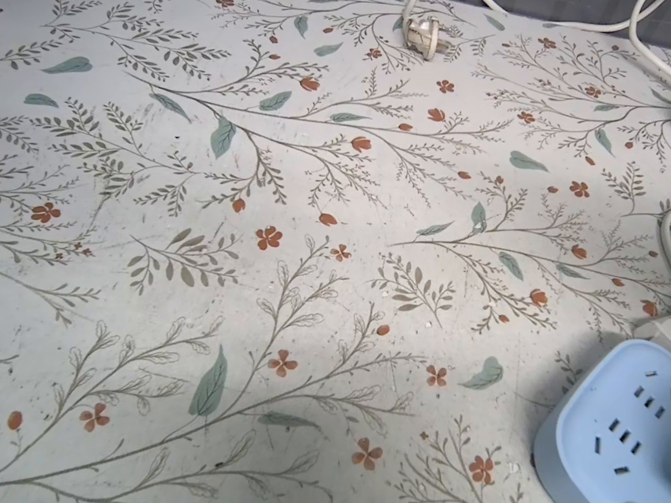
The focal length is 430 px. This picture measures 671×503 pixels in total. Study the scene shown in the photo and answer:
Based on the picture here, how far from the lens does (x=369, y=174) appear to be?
1.036 ft

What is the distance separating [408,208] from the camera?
298 millimetres

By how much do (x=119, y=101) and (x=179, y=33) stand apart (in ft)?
0.29

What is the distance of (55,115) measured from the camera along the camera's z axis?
332mm

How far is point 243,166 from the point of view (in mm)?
314

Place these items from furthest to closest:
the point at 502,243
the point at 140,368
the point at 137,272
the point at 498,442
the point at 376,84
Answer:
the point at 376,84, the point at 502,243, the point at 137,272, the point at 140,368, the point at 498,442

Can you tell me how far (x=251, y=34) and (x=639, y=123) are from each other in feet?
1.16

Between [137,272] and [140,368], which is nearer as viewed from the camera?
[140,368]

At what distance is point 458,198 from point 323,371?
0.505 feet

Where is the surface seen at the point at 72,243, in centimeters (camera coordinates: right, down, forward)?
(-14.7, -0.3, 27.3)

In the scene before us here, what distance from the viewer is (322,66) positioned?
1.262 ft

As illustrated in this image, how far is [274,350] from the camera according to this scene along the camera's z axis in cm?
23.8

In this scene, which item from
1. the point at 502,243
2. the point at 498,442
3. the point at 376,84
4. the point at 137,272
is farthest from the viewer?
the point at 376,84

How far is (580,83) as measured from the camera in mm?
398

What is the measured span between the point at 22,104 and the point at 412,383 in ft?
1.04

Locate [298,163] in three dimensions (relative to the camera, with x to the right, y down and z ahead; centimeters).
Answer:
(-2.3, -5.7, 31.8)

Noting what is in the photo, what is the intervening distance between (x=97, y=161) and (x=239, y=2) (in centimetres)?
21.0

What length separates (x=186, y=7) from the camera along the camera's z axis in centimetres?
41.9

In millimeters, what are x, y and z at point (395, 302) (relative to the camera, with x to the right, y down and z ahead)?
(37, 29, 256)

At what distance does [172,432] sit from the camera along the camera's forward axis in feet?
0.70

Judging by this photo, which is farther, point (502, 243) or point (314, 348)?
point (502, 243)

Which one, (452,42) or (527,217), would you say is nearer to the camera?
(527,217)

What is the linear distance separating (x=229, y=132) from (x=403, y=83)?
15.1 centimetres
